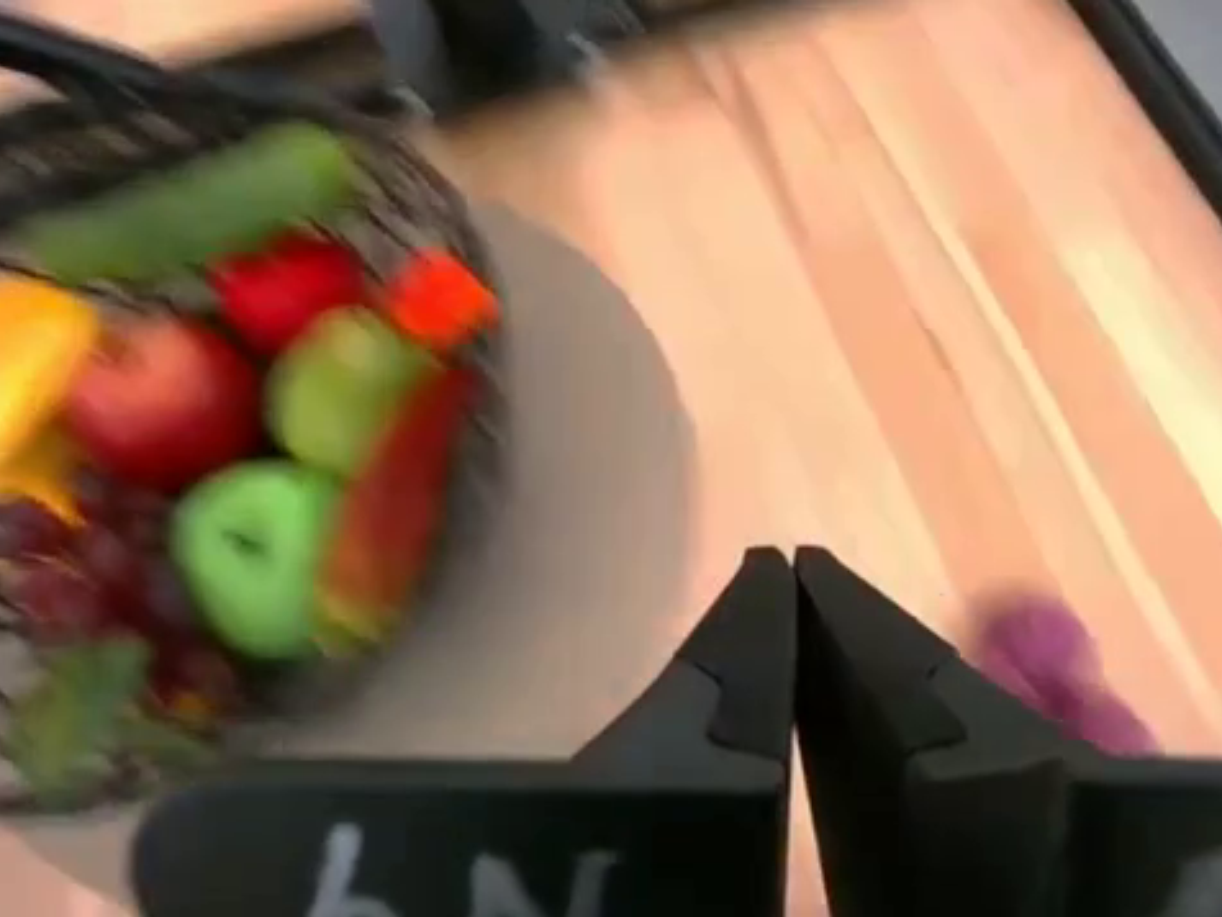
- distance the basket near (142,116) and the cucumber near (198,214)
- approx 4.2 in
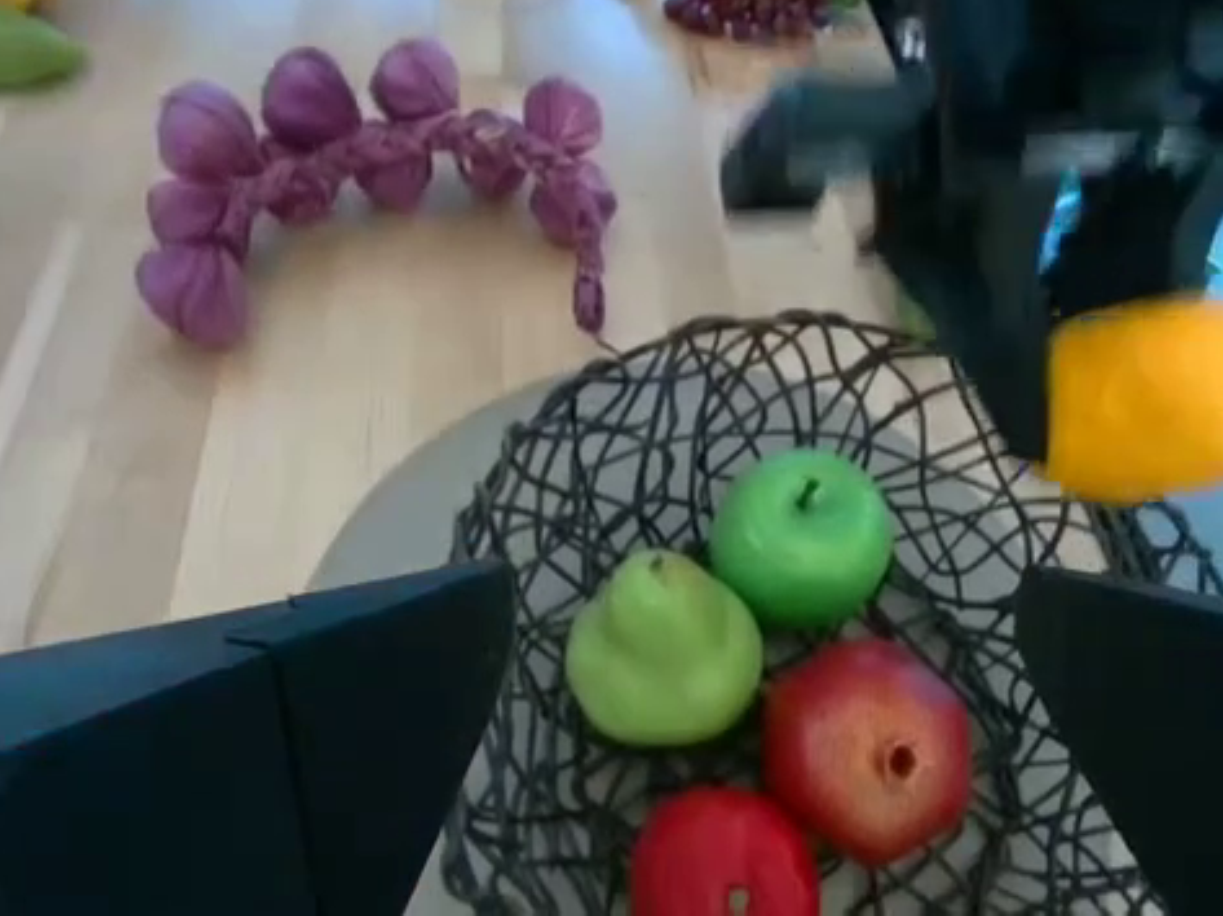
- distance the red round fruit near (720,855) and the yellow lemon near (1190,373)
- approx 8.1 in
